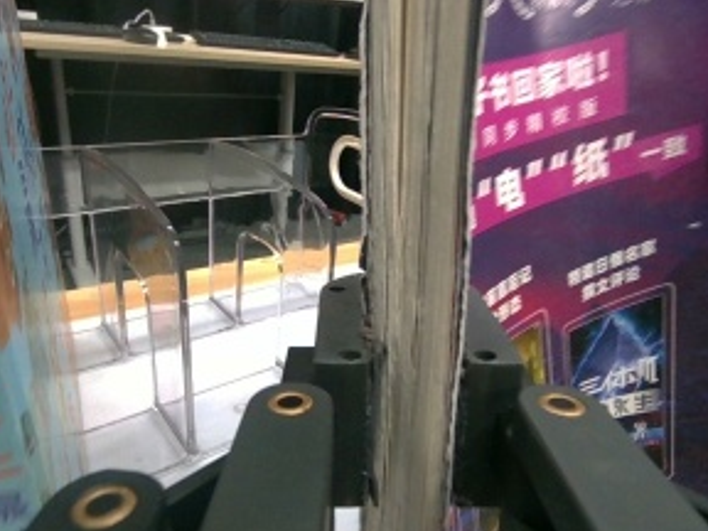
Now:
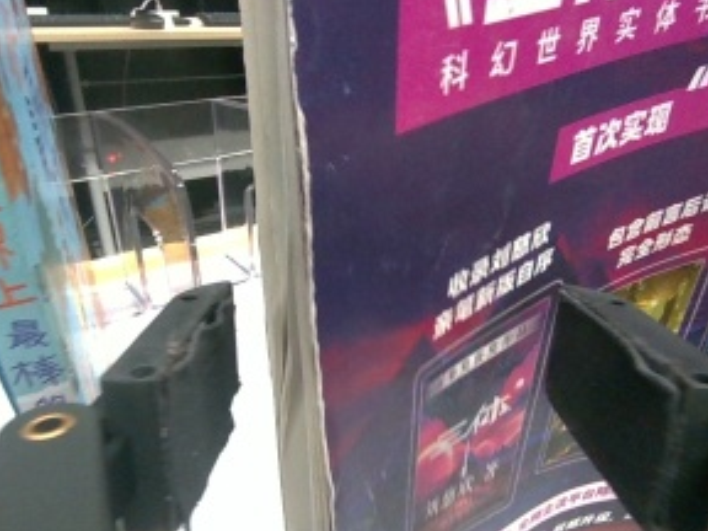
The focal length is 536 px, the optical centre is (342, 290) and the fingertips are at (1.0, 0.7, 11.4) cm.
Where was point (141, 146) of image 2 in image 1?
[133, 192]
